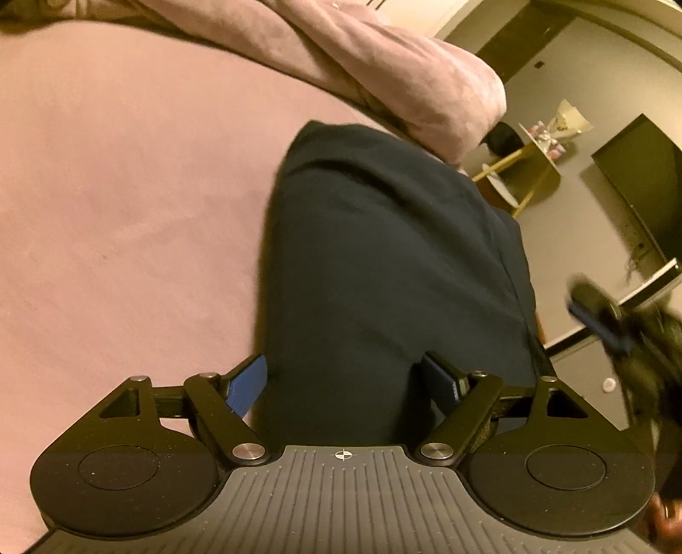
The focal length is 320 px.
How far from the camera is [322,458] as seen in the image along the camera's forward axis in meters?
0.060

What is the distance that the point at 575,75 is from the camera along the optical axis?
1577 mm

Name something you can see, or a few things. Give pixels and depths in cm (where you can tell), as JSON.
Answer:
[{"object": "dark navy garment", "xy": [383, 264]}, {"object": "purple bed sheet", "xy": [128, 213], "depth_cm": 20.8}]

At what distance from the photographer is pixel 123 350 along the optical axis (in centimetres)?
15.8

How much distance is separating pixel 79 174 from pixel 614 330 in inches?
14.82

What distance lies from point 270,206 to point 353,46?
422mm

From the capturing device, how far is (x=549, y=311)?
5.256 ft

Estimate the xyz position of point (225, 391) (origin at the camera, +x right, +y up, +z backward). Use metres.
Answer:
(-0.038, -0.036, -0.096)

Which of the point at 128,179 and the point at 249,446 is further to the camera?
the point at 128,179

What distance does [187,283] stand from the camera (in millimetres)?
209

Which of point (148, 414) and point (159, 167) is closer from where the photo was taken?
point (148, 414)

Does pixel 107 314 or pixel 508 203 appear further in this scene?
pixel 508 203

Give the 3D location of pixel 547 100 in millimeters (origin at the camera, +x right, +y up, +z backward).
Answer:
(1639, 1449, -1836)

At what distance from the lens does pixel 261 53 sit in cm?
46.8

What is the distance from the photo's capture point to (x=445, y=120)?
1.866 feet

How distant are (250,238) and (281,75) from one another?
0.420 m

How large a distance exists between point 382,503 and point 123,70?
519 mm

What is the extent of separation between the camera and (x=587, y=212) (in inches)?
58.30
